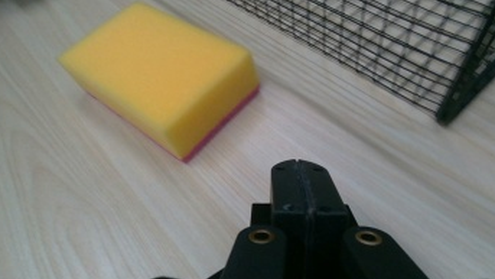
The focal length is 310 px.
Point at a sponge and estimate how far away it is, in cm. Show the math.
Position in the image: (171, 75)
Edges: (126, 118), (193, 26)
Size in the image = √((193 − 126)² + (118 − 26)²) = 114 px
Physical size ≈ 7.0 cm
Depth = focal length × physical size / size in the image = 310 × 7.0 / 114 = 19.0 cm
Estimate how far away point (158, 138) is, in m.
0.172
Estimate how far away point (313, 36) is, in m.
0.217
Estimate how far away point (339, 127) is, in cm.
17.5
